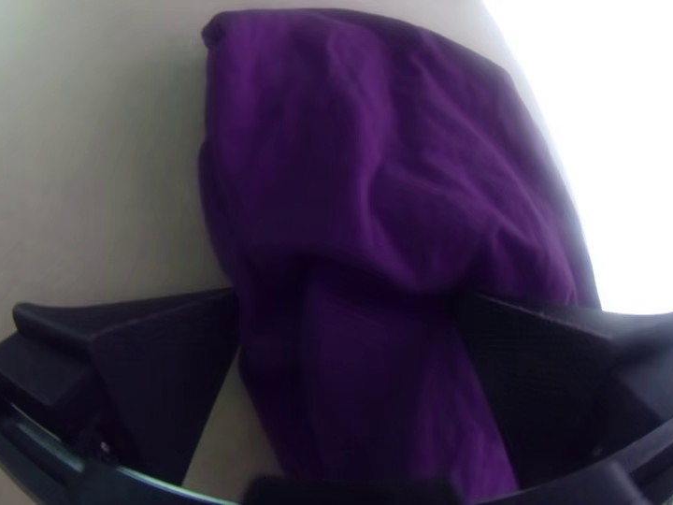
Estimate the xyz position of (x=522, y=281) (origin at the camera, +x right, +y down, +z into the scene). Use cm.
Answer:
(5.5, 1.0, 8.4)

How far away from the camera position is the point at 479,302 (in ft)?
0.260

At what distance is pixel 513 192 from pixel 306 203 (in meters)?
0.066

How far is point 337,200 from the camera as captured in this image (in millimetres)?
75

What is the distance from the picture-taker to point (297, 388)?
0.084 metres

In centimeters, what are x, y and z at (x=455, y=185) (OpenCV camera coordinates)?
(3.3, -1.8, 8.3)

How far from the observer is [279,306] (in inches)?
3.35

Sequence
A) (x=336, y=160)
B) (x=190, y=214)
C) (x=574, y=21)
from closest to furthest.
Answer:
(x=336, y=160), (x=190, y=214), (x=574, y=21)

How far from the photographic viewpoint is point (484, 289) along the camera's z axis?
85 mm

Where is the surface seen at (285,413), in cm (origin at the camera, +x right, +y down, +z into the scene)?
(-1.5, 4.8, 8.6)

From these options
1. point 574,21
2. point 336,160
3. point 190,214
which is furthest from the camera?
point 574,21

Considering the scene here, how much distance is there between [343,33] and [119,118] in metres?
0.087

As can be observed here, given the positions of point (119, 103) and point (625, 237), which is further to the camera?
point (625, 237)

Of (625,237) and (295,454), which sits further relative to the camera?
(625,237)

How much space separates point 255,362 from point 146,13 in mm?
147

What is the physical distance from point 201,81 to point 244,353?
0.102 m

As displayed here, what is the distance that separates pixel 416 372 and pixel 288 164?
0.210ft

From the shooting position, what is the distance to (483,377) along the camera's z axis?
0.080 metres

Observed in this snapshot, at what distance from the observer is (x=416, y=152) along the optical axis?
84mm

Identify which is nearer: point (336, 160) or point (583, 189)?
point (336, 160)

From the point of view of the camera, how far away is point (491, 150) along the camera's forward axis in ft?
0.311

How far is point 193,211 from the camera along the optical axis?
102 millimetres

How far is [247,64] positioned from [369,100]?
1.56 inches
